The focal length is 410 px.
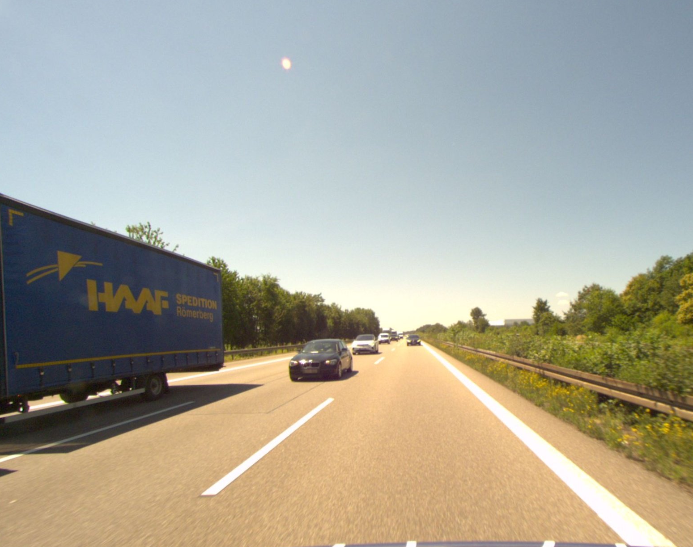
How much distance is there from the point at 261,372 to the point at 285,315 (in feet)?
125

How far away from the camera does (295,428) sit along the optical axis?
7.34 meters

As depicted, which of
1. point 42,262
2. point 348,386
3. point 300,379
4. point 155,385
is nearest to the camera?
point 42,262

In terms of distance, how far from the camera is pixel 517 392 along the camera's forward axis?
9.25 m

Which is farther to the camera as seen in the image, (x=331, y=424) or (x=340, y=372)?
(x=340, y=372)

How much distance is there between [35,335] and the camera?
26.2ft

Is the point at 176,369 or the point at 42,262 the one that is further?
the point at 176,369

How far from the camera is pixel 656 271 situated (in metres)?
58.4

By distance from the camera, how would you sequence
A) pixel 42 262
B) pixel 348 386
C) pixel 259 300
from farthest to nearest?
pixel 259 300, pixel 348 386, pixel 42 262

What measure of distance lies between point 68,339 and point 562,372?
9923 mm

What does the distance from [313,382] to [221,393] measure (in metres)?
3.09

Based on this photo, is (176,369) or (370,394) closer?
(370,394)

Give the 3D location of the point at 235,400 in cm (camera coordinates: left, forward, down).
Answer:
(286, 1109, 345)

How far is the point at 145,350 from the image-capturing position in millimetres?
10716

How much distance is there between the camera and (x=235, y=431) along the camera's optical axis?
24.1 ft

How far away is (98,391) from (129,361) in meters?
1.05

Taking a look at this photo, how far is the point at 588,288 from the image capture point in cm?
6572

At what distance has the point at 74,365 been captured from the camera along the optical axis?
863 centimetres

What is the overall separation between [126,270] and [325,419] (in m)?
5.96

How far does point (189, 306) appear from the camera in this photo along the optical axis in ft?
42.5

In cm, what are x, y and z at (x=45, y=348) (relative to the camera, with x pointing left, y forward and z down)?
(524, 811, 143)

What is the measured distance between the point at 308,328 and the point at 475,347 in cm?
4833

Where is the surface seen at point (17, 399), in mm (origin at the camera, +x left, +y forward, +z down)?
(5308, 7437, 2161)
